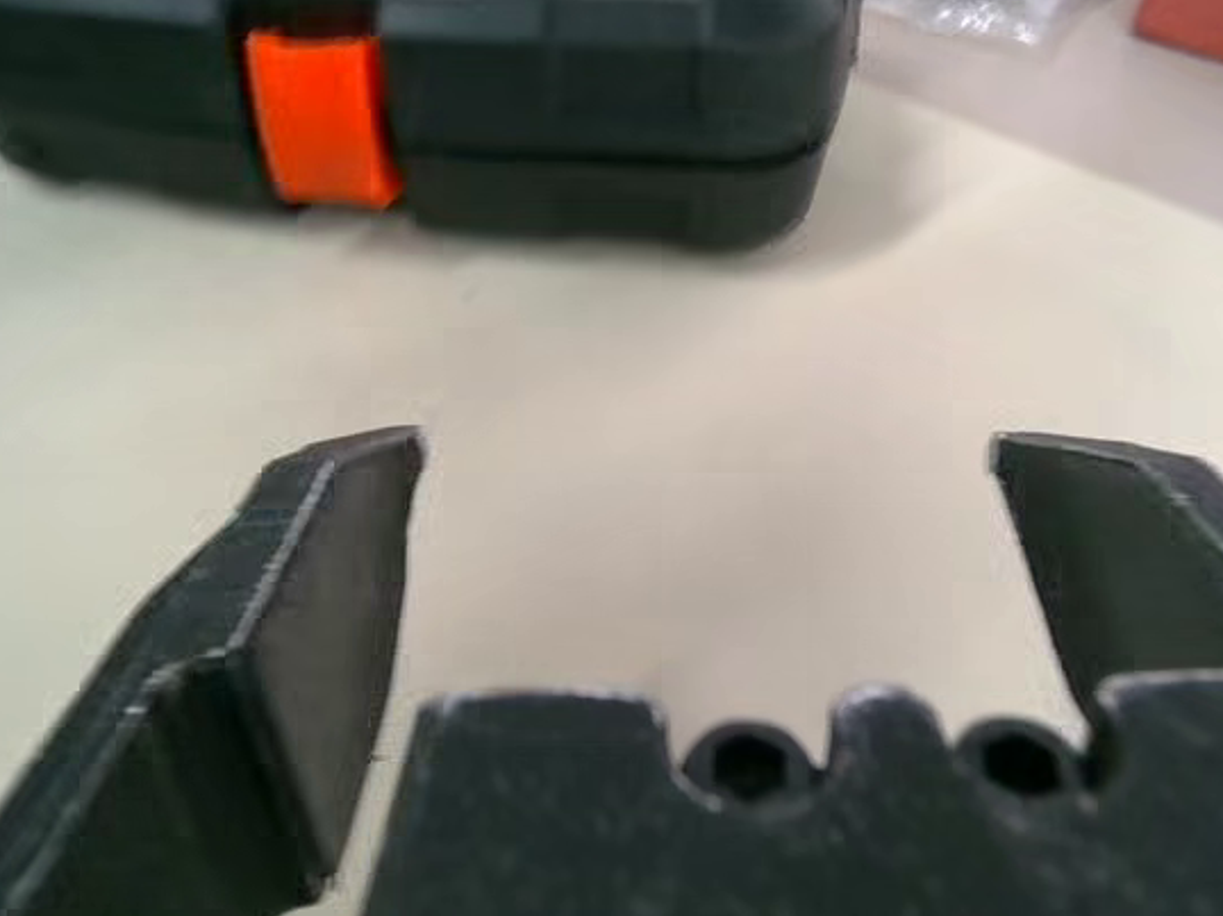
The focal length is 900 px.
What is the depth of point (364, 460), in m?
0.09
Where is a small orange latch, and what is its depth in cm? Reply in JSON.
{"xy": [314, 85], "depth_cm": 19.4}
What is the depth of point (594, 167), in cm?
20.3
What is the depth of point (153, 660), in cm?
5.9
